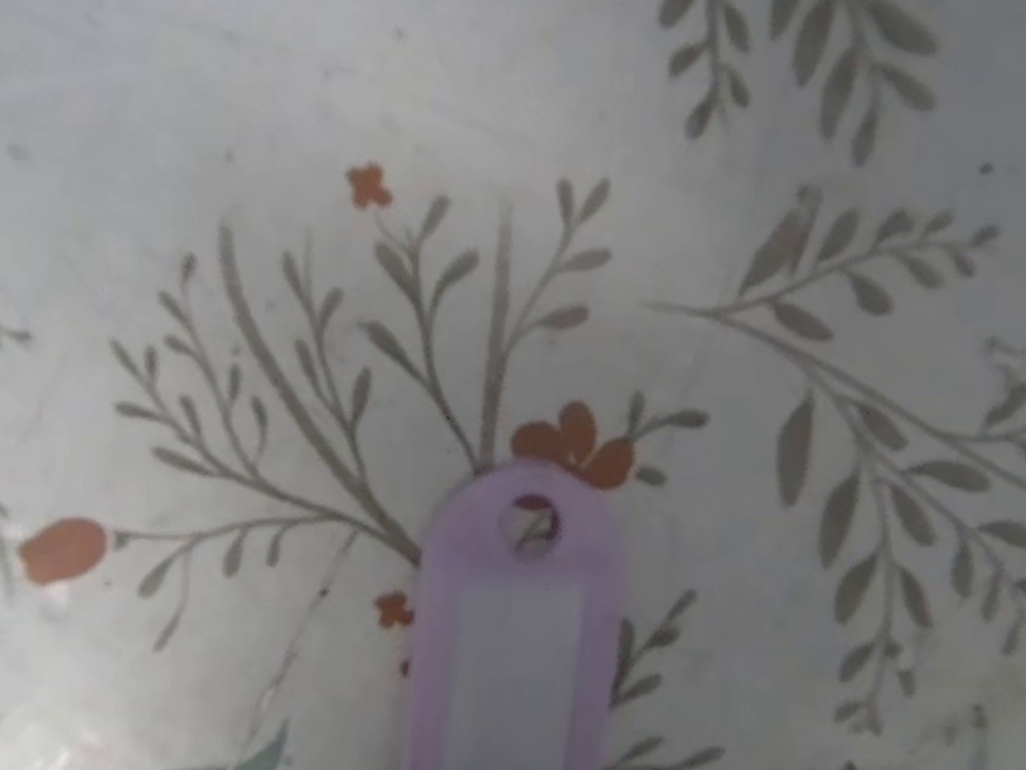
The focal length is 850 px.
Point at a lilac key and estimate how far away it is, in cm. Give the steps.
Position in the image: (516, 640)
Edges: (409, 682), (609, 702)
Size in pixels = sqrt((609 - 409)^2 + (702 - 682)^2) = 201 px
Real size: about 2.3 cm
Depth = focal length * real size / size in pixels = 850 * 2.3 / 201 = 9.7 cm
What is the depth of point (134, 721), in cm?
8.9
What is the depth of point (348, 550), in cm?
8.8
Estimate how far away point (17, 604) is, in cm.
8.4
